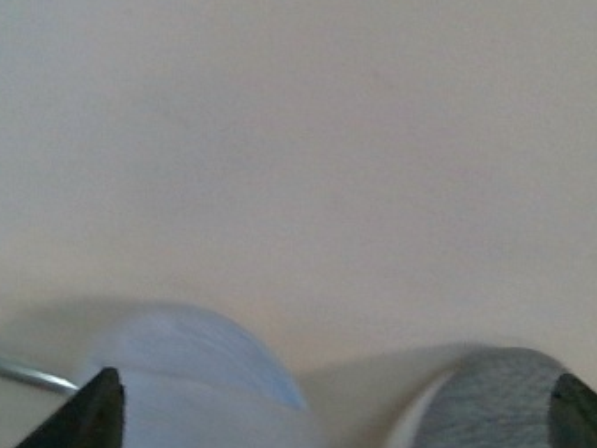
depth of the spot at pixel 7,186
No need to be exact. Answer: 24 centimeters
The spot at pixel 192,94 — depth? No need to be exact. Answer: 21 centimeters
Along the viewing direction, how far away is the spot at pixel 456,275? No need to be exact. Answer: 26 centimeters
